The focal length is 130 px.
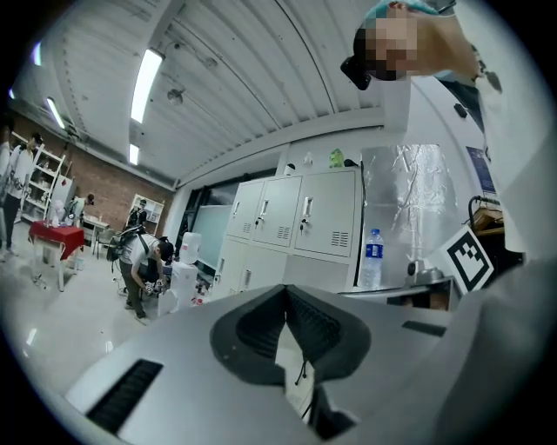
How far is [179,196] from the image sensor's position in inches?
139.14

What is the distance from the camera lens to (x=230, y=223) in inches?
37.99

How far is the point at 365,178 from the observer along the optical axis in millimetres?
533

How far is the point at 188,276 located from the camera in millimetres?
1544

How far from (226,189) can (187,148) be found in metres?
1.194

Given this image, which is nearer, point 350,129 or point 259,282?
point 259,282

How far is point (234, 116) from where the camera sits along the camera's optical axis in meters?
1.420

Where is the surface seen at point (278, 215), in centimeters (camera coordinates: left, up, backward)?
(1.2, 3.3, -74.3)

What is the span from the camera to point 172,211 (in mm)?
3528

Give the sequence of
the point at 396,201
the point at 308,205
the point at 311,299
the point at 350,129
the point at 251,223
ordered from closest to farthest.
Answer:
the point at 311,299 → the point at 396,201 → the point at 308,205 → the point at 251,223 → the point at 350,129

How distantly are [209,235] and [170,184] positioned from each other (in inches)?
110.86

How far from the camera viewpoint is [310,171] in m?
0.716

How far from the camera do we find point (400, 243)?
0.389 m

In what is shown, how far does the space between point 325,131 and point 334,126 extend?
11.4cm

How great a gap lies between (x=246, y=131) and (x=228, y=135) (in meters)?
0.345

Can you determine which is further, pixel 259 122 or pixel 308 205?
pixel 259 122

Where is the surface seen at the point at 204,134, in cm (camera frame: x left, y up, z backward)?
(126.0, 145.4, -175.8)

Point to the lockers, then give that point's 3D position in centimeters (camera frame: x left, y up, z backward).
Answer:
(296, 222), at (-8.3, -0.2, -67.0)
